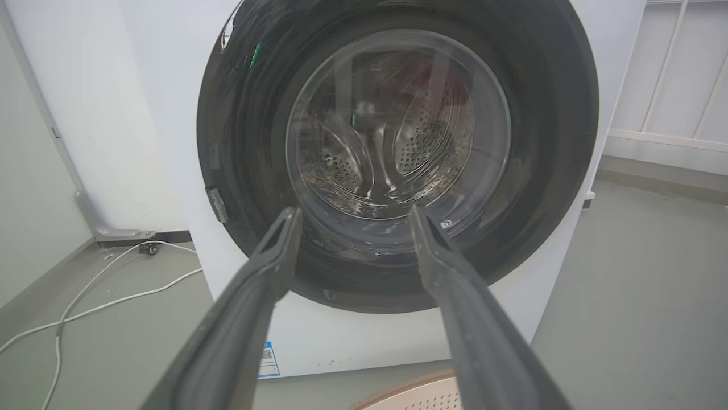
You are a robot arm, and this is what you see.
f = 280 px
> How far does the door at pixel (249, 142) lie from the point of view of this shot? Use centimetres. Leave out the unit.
33.4
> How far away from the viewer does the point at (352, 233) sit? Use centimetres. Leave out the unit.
44.6
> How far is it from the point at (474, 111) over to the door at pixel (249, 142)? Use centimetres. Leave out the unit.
29.9
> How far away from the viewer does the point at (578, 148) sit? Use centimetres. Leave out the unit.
34.5
